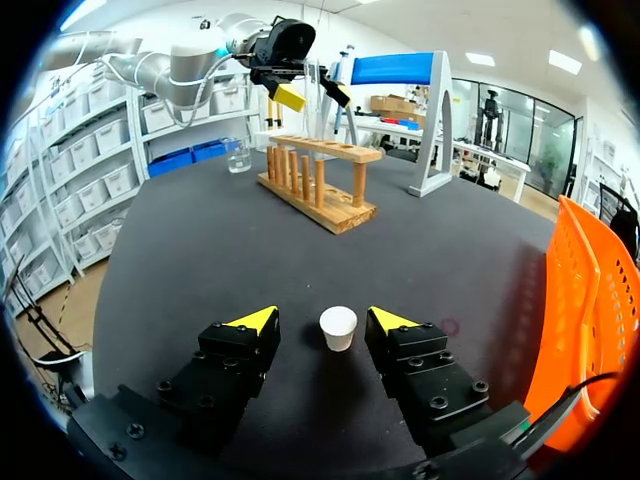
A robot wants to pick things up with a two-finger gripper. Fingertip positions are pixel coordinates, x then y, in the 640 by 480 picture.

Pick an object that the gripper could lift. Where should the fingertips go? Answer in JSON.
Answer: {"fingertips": [[303, 333], [370, 336]]}

